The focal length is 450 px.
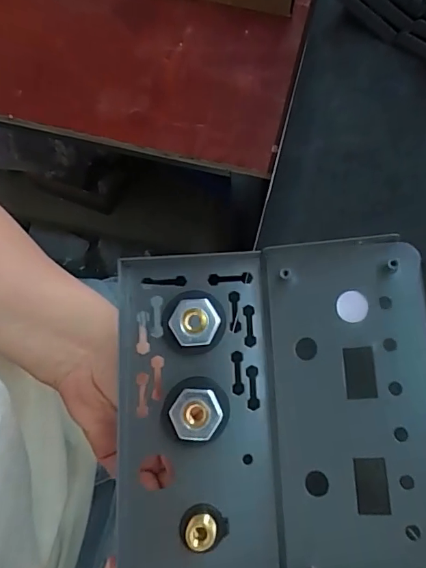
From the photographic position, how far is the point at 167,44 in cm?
47.5

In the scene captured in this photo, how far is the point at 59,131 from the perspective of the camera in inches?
18.10

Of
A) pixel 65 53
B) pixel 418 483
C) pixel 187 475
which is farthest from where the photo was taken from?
pixel 65 53

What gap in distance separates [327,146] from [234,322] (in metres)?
0.214

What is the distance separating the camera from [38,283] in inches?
11.39

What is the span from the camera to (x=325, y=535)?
0.201m

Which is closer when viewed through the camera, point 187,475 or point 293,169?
point 187,475

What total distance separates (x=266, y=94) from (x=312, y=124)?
0.324 ft

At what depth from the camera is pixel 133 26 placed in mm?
491

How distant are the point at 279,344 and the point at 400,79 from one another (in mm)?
311

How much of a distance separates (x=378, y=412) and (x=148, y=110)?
0.374 metres

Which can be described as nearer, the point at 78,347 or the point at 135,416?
the point at 135,416

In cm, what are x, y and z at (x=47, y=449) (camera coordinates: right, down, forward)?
(-11.1, 11.2, 33.2)

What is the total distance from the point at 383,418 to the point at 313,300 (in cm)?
6.2

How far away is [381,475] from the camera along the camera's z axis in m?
0.197

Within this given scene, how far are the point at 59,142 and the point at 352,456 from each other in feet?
2.530

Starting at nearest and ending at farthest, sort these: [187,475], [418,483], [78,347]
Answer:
1. [418,483]
2. [187,475]
3. [78,347]

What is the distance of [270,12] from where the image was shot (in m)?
0.482

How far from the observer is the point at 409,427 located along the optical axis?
0.196m

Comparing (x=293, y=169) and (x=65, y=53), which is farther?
(x=65, y=53)

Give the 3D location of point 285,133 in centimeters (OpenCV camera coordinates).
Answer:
(6.5, -13.2, 37.7)

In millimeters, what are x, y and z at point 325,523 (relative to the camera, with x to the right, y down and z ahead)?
(51, 106, 203)

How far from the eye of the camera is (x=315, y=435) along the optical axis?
20.9 centimetres
